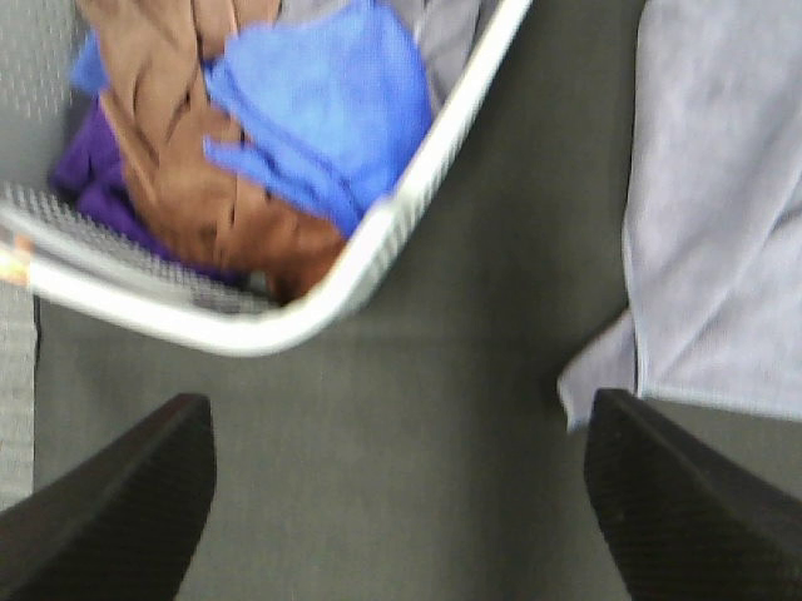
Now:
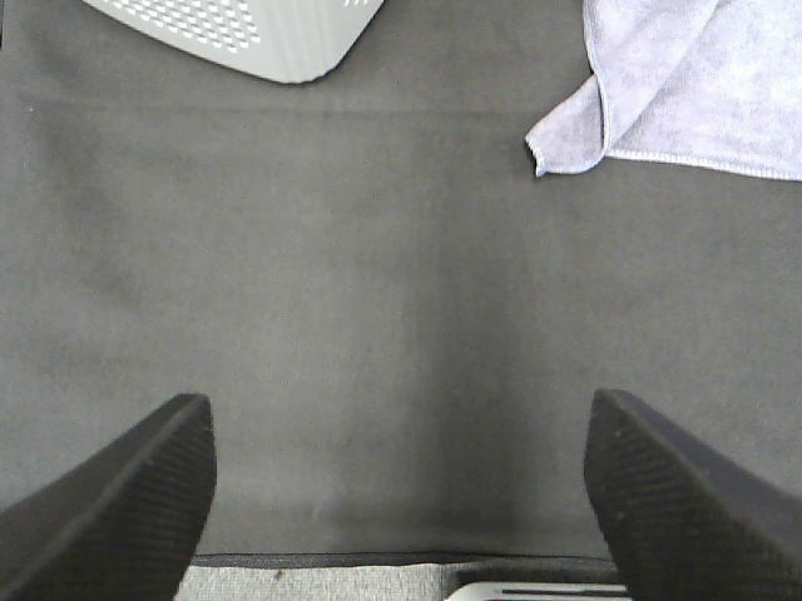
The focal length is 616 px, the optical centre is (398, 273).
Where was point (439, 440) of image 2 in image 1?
out of view
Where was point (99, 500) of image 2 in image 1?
on the gripper
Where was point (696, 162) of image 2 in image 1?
[732, 399]
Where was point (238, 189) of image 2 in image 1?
[276, 424]
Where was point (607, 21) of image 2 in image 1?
[648, 241]
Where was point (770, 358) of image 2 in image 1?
out of view
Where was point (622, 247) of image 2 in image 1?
hidden
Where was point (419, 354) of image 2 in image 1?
[448, 596]
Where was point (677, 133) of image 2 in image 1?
[715, 371]
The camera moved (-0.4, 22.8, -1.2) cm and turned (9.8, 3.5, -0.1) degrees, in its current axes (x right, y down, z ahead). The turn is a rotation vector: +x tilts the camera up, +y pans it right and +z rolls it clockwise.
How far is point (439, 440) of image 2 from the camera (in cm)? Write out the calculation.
Same point in image 1: out of view, so can't triangulate
Estimated depth ≈ 36.5 cm
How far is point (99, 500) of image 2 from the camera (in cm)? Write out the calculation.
Same point in image 1: it moves with the camera, so can't triangulate
Estimated depth ≈ 7.9 cm
